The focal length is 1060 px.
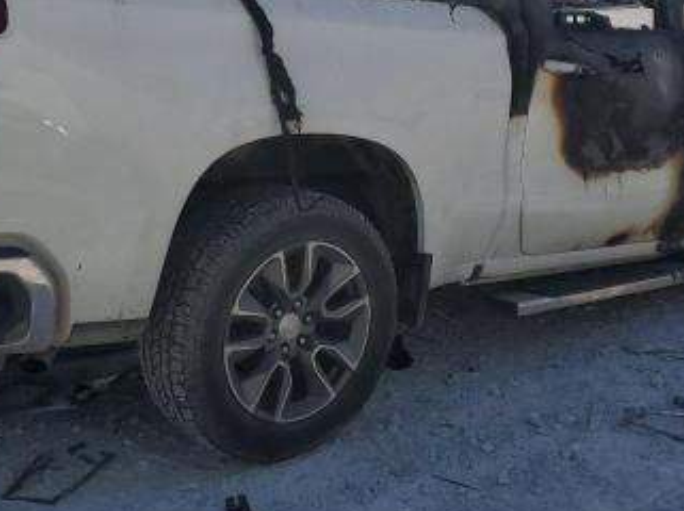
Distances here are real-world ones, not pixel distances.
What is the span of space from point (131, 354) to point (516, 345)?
2.00 meters

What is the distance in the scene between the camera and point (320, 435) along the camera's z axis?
3.63 meters

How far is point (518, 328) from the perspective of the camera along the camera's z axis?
491cm

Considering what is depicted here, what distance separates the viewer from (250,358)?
3471mm

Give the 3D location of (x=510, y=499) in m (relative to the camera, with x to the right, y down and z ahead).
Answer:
(0.53, 0.76, 3.38)

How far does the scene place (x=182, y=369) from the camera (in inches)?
128

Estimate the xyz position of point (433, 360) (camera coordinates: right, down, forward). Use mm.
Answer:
(385, 438, 4498)

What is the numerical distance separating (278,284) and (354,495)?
27.6 inches

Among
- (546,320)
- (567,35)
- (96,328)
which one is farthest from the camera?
(546,320)

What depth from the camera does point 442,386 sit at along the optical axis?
4242mm

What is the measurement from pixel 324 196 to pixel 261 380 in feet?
2.05

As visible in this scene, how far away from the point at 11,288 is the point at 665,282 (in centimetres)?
296

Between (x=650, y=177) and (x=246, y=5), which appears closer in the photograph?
(x=246, y=5)

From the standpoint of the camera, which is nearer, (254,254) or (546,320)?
(254,254)

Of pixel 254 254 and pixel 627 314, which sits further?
pixel 627 314

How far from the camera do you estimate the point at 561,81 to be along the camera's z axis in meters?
4.11

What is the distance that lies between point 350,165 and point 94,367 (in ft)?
3.73

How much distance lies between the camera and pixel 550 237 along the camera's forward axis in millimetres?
4274

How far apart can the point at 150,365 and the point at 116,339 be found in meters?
0.24

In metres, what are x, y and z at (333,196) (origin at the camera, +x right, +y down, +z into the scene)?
(-0.03, -0.20, 3.61)

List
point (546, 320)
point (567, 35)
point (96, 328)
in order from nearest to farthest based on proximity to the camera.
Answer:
1. point (96, 328)
2. point (567, 35)
3. point (546, 320)

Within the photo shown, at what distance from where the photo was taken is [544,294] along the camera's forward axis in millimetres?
4341

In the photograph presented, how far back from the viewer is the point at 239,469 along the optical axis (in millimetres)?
3533
